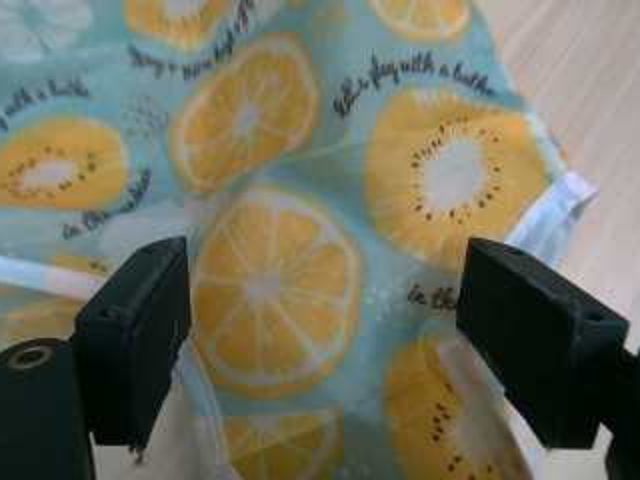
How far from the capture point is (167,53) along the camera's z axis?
15.9 cm

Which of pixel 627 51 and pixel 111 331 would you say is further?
pixel 627 51

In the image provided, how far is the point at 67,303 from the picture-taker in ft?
0.38

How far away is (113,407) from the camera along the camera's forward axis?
67 millimetres

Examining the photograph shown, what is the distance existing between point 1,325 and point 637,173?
0.20 metres

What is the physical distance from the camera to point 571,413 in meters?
0.07

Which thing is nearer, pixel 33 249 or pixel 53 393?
pixel 53 393

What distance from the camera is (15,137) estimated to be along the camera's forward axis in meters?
0.14

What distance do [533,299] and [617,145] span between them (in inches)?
4.34

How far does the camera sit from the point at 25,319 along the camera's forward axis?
0.368 feet

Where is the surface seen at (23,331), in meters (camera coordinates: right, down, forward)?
(-0.080, 0.024, 0.110)

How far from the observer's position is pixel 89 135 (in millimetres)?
147

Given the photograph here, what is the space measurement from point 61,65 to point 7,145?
0.04 metres

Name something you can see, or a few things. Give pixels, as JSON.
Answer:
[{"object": "white piped hem", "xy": [555, 205]}]

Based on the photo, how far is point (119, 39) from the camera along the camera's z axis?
159mm

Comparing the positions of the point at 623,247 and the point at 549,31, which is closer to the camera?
the point at 623,247

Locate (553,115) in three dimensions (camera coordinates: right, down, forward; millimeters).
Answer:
(84, -45, 162)
